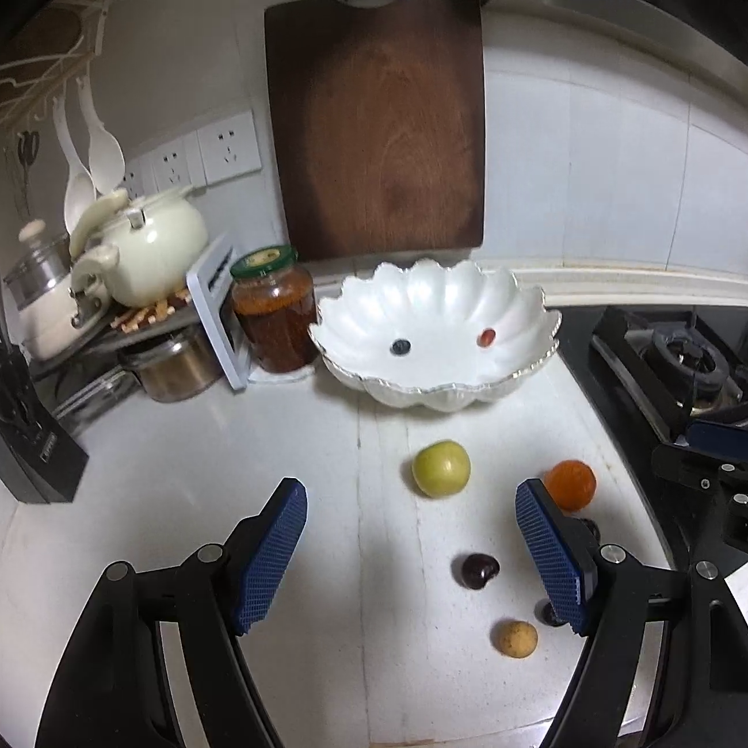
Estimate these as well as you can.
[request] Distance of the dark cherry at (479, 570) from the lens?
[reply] The dark cherry at (479, 570) sits about 22.4 centimeters away.
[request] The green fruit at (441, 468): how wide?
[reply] My estimate is 4.9 centimeters.
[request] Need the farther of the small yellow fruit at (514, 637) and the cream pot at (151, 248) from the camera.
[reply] The cream pot is more distant.
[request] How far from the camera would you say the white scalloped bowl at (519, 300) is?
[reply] It's about 44.3 centimeters away.
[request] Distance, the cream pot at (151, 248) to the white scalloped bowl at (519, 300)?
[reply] The distance is about 46.2 centimeters.
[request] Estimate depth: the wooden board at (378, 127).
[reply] About 34.5 centimeters from the camera.
